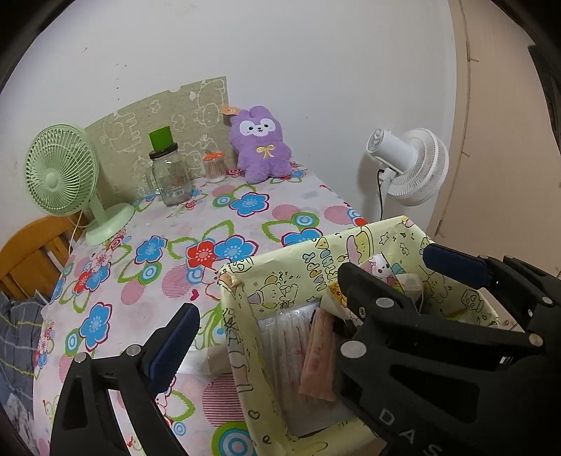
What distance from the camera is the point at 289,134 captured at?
59.7 centimetres

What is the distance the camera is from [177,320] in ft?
0.292

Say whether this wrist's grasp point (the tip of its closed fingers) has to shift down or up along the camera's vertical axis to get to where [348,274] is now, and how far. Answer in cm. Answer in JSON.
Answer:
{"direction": "up", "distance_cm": 2.0}

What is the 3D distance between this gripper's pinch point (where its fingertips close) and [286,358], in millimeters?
86

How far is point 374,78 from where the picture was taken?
0.534m

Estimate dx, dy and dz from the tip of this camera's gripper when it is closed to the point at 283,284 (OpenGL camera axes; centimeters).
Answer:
(0.0, -0.1, -6.3)

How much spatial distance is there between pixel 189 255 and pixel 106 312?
0.176 metres

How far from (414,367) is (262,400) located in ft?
0.316

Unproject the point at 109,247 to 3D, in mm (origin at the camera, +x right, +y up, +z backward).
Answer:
(-391, -5, -372)

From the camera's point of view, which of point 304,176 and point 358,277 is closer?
point 358,277

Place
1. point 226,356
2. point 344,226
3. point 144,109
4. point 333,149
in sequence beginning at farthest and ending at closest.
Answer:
point 333,149 > point 144,109 > point 344,226 > point 226,356

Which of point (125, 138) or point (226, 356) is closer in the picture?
point (226, 356)

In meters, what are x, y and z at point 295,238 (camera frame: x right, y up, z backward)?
(0.020, 0.010, -0.338)

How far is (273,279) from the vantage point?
0.612 feet

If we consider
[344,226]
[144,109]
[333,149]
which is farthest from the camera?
[333,149]

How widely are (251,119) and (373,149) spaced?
1.211 feet

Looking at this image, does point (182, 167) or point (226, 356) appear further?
point (182, 167)

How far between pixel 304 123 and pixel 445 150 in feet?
1.498

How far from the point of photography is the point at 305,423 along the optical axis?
0.448 feet

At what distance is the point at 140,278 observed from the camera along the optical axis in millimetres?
297

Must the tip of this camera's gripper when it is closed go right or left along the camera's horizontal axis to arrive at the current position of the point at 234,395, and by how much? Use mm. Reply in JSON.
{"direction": "left", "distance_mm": 47}

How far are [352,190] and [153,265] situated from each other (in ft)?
2.441

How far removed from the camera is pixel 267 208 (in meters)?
0.408

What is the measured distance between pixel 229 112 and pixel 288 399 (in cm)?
59.6

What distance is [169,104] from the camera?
42.0cm

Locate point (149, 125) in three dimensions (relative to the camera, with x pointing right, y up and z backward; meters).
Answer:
(-0.359, 0.321, -0.432)

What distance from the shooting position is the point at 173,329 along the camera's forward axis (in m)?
0.082
